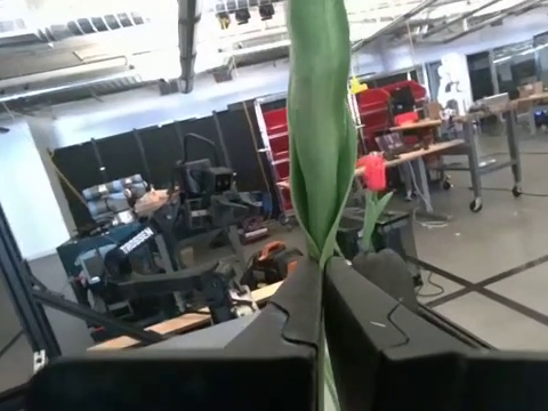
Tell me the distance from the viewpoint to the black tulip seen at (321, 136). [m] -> 0.098 m
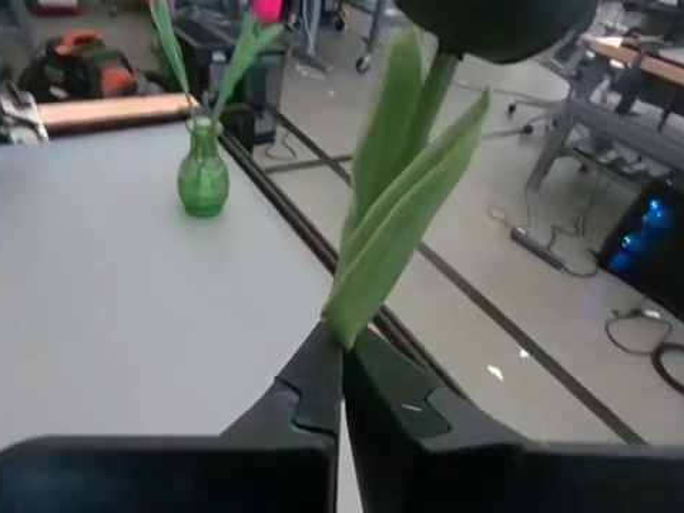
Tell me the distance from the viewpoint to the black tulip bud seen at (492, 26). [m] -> 0.086 m
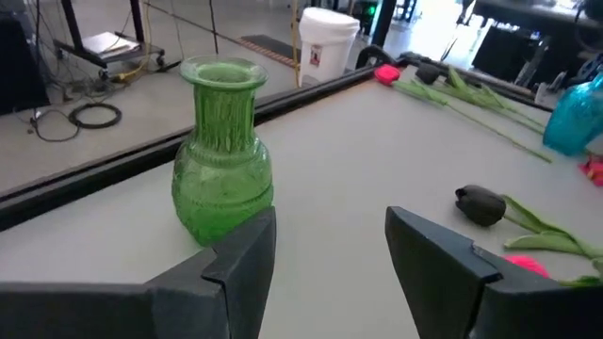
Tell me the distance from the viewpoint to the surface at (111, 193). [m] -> 0.267 m
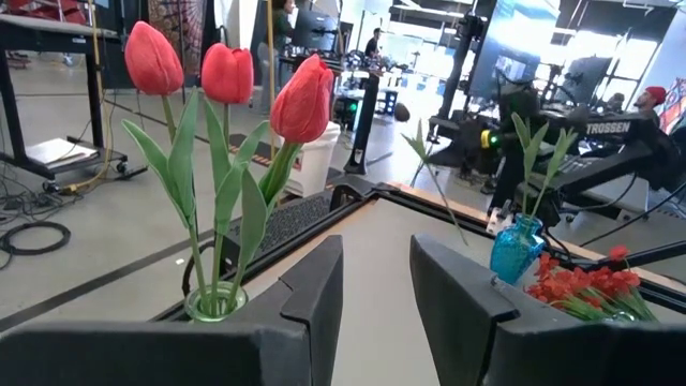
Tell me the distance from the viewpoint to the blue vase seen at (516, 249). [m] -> 0.601 m
